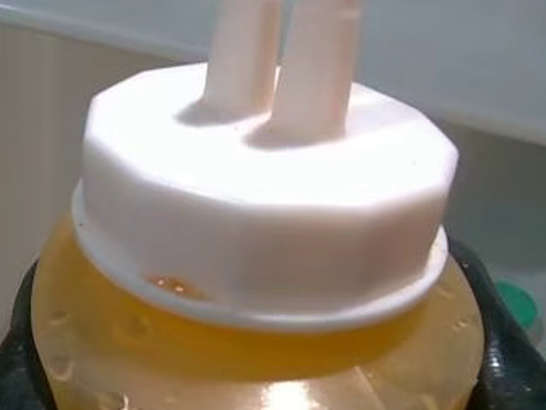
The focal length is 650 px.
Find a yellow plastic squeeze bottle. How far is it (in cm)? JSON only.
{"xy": [258, 320], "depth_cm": 5.6}
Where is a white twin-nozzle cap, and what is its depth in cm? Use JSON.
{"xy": [255, 196], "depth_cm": 5.4}
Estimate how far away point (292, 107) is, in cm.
6.0
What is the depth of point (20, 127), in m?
0.340
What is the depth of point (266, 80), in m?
0.063
